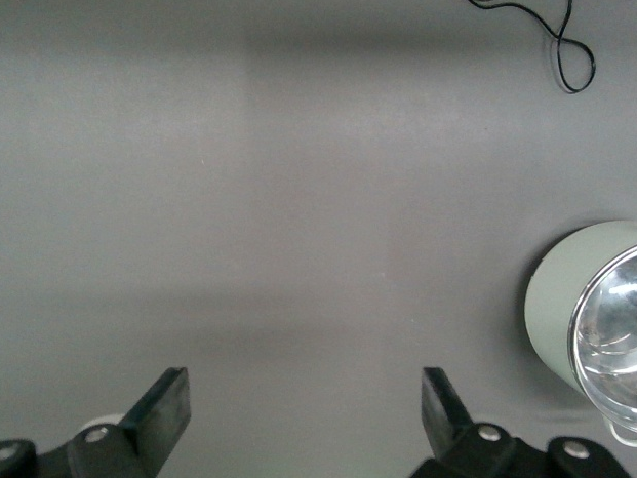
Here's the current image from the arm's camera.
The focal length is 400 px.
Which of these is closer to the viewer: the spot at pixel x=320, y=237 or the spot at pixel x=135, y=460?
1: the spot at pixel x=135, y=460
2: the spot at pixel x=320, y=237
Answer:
1
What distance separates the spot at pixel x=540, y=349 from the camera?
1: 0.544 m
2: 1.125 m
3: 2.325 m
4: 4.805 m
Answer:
1
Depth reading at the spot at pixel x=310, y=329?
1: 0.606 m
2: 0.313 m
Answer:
1
